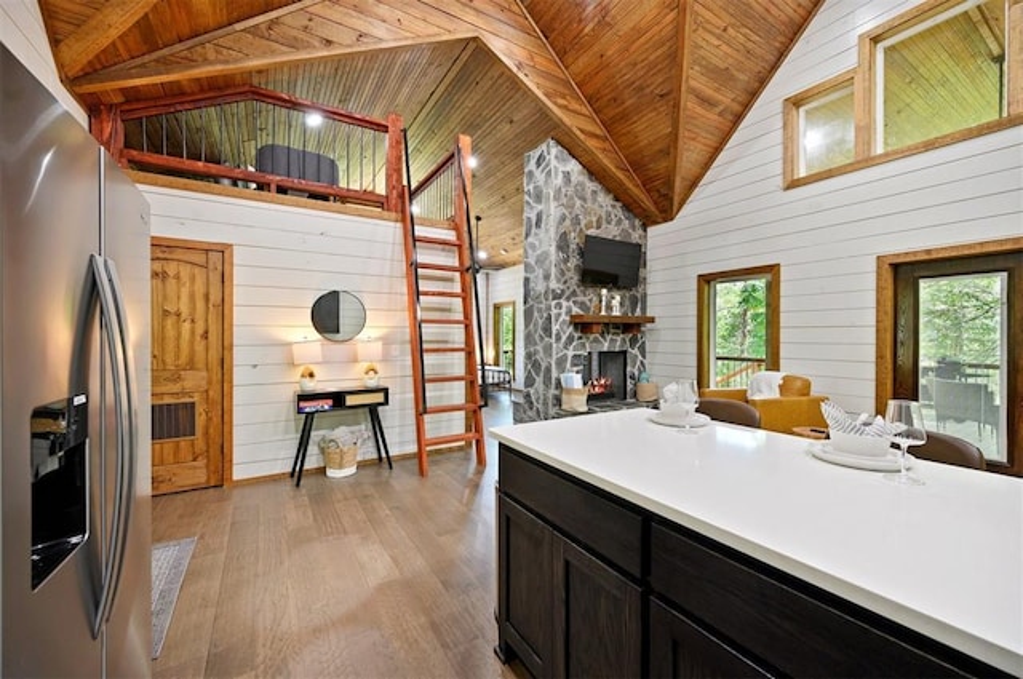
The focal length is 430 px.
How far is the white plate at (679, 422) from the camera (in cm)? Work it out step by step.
Opposite edges: (648, 418), (710, 421)
Physical span ≈ 26.3 cm
Span in pixels = √((710 - 648)² + (421 - 418)²) = 62 px
Depth = focal length · physical span / span in pixels = 430 · 26.3 / 62 = 182.4 cm
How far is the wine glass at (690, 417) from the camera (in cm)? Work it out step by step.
Opposite edges: (688, 380), (691, 428)
Physical span ≈ 20.4 cm
Span in pixels = √((691 - 688)² + (428 - 380)²) = 48 px
Depth = focal length · physical span / span in pixels = 430 · 20.4 / 48 = 182.8 cm
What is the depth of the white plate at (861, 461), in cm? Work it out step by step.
Opposite edges: (810, 454), (913, 463)
Physical span ≈ 30.2 cm
Span in pixels = √((913 - 810)² + (463 - 454)²) = 103 px
Depth = focal length · physical span / span in pixels = 430 · 30.2 / 103 = 126.1 cm
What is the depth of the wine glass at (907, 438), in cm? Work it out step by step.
Opposite edges: (900, 399), (917, 483)
Physical span ≈ 23.7 cm
Span in pixels = √((917 - 900)² + (483 - 399)²) = 86 px
Depth = focal length · physical span / span in pixels = 430 · 23.7 / 86 = 118.5 cm
